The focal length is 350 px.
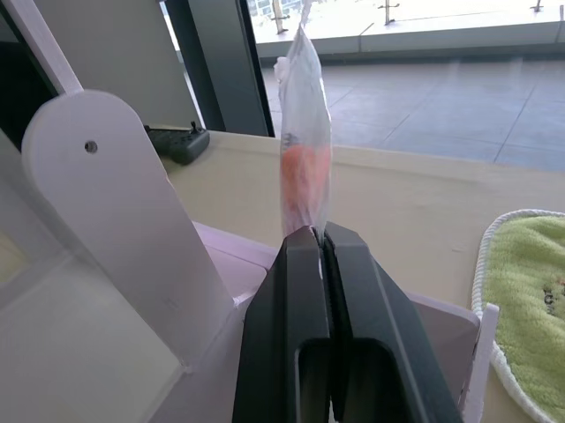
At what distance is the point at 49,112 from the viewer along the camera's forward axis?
0.099m

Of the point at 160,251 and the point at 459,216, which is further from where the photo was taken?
the point at 459,216

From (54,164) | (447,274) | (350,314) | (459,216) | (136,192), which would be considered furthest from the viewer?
(459,216)

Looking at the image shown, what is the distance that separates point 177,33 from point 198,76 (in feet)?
0.334

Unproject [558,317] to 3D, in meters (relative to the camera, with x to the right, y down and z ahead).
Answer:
(0.201, 0.080, 0.248)

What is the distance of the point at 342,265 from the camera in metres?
0.071

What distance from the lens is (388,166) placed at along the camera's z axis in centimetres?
45.9

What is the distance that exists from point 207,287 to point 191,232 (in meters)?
0.033

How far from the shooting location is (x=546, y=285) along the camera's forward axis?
0.274 meters

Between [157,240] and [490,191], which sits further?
[490,191]

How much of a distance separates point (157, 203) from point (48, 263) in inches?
6.84

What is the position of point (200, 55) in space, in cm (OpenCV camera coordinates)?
(-19.9, -37.1, 83.9)

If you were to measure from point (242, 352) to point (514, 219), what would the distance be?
37.3 centimetres

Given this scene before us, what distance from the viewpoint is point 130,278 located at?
0.131 metres

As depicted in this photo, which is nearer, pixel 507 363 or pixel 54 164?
pixel 54 164

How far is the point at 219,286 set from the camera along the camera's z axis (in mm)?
176

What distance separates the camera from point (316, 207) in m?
0.096

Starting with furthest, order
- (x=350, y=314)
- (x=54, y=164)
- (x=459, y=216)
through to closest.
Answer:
(x=459, y=216)
(x=54, y=164)
(x=350, y=314)

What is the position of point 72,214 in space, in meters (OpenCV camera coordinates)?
(-0.067, 0.002, 0.109)

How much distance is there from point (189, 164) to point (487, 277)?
0.479m

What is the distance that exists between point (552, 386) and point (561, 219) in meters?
0.184

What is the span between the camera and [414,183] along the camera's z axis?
1.376 feet

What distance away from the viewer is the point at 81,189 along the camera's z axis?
0.110 m
